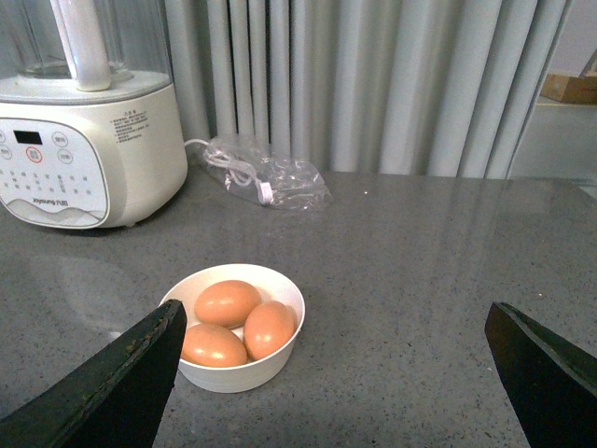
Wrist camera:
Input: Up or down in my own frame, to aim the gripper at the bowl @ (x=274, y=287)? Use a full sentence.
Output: For pointing at the bowl @ (x=274, y=287), the required vertical shift in the gripper's own frame is down.
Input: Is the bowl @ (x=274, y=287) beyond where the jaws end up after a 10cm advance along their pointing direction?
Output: yes
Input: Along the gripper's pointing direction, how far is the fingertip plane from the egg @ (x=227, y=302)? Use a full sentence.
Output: The forward offset of the egg @ (x=227, y=302) from the gripper's fingertips along the tool axis is 0.165m.
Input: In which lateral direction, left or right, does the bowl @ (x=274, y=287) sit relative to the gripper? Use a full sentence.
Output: For alignment with the bowl @ (x=274, y=287), the direction of travel is left.
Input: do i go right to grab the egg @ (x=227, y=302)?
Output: no
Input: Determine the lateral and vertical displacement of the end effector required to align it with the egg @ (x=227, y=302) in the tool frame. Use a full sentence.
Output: To center the egg @ (x=227, y=302) on the tool axis, the gripper moves 0.070m left and 0.143m down.
